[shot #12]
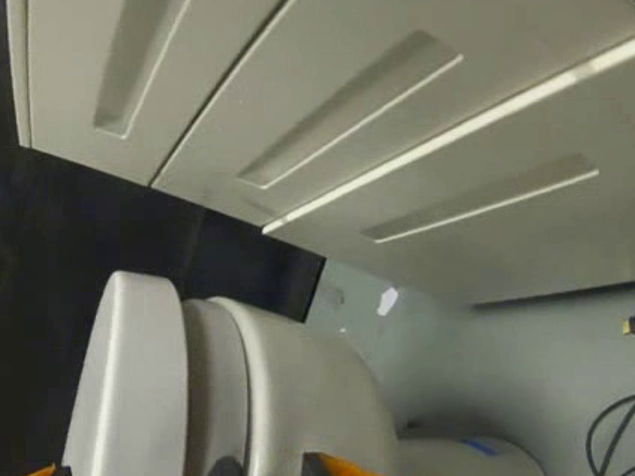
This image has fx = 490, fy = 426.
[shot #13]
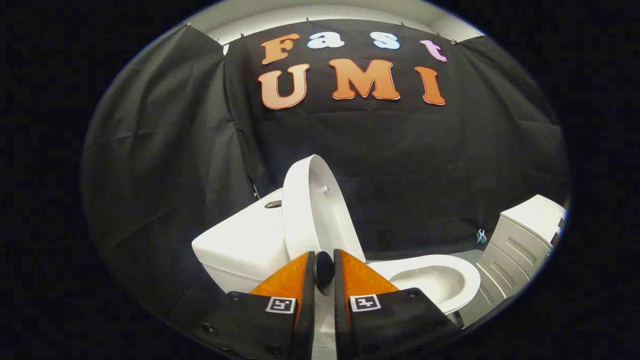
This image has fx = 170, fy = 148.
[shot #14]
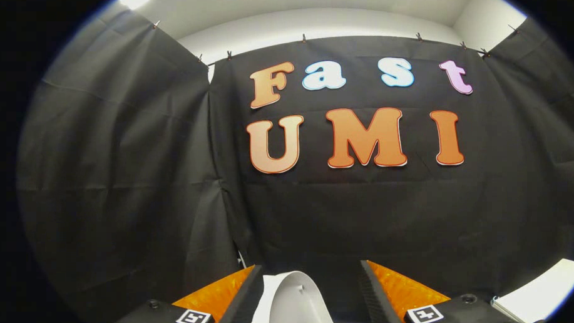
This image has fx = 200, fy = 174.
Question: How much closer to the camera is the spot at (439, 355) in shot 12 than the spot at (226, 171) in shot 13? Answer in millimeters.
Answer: 302 mm

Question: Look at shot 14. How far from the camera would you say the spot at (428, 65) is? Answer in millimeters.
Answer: around 849 mm

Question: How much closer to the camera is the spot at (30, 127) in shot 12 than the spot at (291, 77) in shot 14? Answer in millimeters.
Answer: 780 mm

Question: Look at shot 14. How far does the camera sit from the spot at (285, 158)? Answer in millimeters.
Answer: around 1024 mm

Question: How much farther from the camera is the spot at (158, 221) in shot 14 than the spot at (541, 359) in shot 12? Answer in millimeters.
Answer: 332 mm

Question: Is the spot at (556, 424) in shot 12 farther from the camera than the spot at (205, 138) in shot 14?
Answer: no

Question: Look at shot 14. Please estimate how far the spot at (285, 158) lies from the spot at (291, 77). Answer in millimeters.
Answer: around 558 mm

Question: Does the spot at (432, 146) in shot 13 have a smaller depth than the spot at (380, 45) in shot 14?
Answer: yes

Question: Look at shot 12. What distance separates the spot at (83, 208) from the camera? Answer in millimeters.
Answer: around 849 mm

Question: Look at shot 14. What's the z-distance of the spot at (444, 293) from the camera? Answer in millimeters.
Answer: around 585 mm

